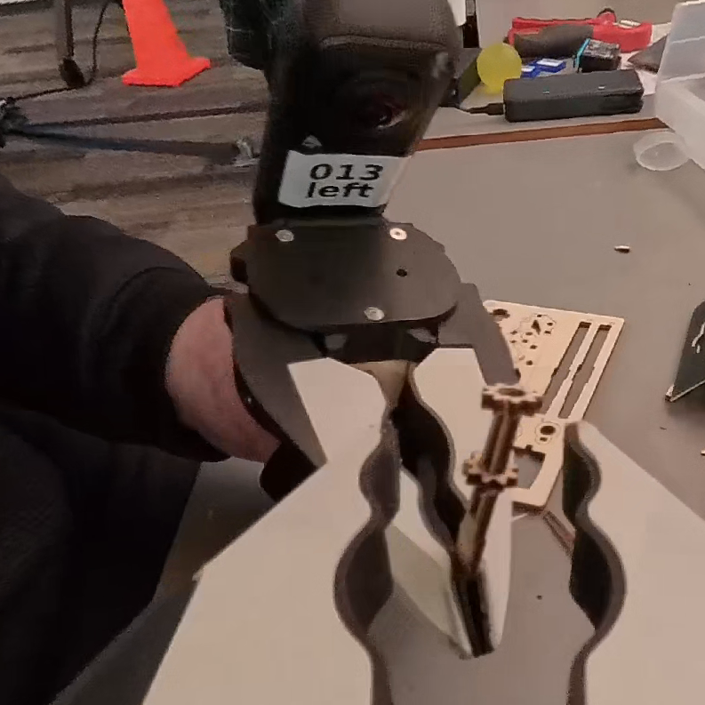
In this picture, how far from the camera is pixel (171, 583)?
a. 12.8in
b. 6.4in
a. 12.8in
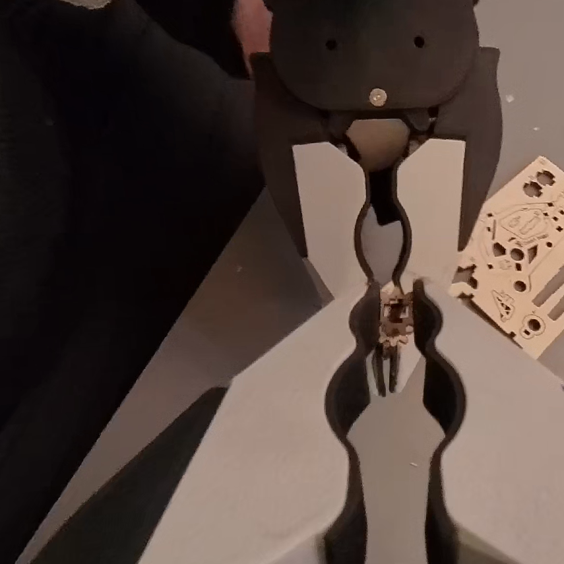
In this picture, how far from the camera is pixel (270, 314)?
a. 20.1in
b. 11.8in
b. 11.8in
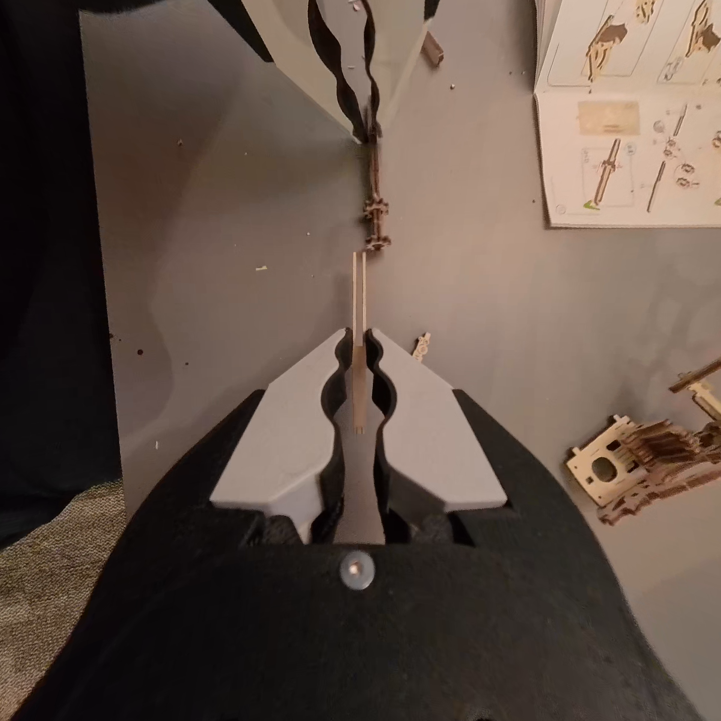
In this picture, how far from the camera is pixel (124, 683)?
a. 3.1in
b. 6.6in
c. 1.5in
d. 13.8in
c. 1.5in
